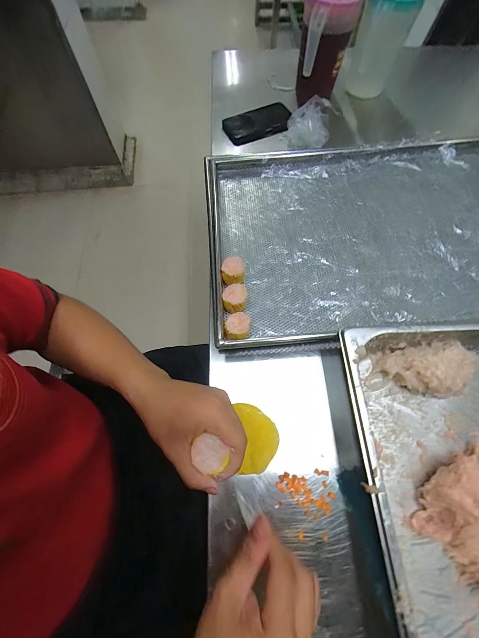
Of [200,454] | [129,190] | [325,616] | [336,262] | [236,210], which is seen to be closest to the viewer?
[200,454]

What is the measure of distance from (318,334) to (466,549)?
29.3 cm

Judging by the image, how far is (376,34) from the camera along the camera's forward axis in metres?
0.555

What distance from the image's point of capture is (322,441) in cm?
36.4

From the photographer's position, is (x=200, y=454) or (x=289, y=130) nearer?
(x=200, y=454)

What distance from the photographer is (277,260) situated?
1.487 feet

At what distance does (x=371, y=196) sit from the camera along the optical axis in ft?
1.686

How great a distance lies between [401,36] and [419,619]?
40.74 inches

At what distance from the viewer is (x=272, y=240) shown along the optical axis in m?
0.472

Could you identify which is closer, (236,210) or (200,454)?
(200,454)

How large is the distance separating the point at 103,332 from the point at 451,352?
0.472 m

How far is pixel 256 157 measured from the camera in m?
0.546

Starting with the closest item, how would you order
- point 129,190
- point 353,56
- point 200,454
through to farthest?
point 200,454 → point 353,56 → point 129,190

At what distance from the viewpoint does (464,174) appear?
526 millimetres

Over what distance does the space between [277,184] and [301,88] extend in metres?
0.321

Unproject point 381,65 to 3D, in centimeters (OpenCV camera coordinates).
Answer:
(34.5, -61.5, 62.4)

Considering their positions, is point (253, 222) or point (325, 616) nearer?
point (325, 616)

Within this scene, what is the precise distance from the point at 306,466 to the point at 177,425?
21.1cm

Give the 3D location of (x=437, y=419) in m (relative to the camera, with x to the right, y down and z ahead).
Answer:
(0.284, 0.144, 0.369)

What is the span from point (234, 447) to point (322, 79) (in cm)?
83.6

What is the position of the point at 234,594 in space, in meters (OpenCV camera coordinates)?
(-0.004, 0.220, 0.205)

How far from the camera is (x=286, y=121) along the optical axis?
0.613 metres

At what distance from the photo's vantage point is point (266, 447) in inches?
13.81
